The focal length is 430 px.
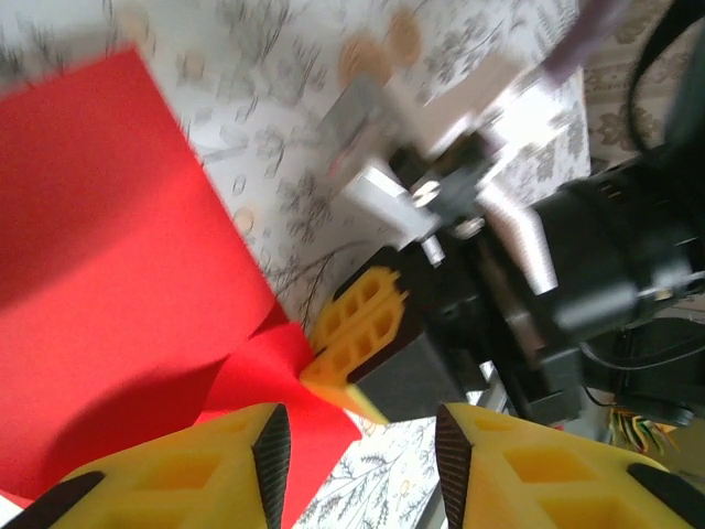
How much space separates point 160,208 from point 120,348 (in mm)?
45

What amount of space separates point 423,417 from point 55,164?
0.153 m

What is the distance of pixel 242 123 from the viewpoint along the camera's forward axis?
15.6 centimetres

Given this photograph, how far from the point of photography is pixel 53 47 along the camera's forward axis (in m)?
0.112

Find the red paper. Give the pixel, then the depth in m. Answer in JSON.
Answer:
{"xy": [110, 274], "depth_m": 0.128}

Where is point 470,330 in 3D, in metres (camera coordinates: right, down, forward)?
(0.041, 0.023, 0.155)

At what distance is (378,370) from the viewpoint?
15.3 cm

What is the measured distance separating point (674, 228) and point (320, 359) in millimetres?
138

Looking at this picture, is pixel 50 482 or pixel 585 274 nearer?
pixel 50 482

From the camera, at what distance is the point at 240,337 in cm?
16.4

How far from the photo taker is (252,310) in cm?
16.7

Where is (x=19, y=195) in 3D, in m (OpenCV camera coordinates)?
(-0.087, -0.018, 0.109)

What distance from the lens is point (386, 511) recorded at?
0.839ft

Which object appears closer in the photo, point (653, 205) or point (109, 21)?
point (109, 21)

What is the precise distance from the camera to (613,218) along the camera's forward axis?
0.148 m

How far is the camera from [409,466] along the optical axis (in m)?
0.270

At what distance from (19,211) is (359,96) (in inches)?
3.78

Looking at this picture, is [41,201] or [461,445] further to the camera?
[41,201]
